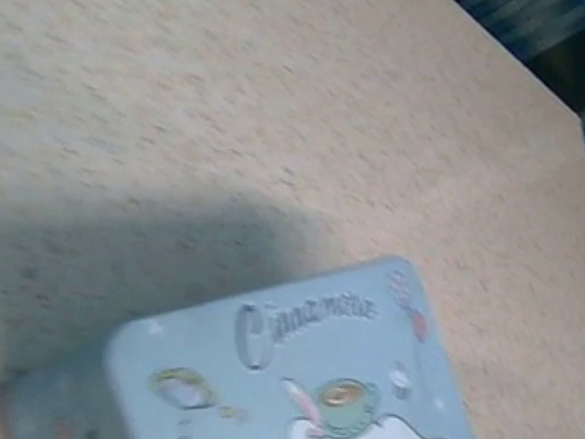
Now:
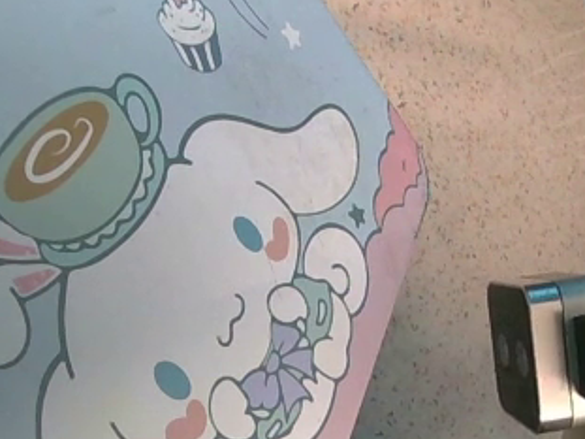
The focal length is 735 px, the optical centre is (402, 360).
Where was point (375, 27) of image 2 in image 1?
[472, 324]
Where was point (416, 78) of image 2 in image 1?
[494, 356]
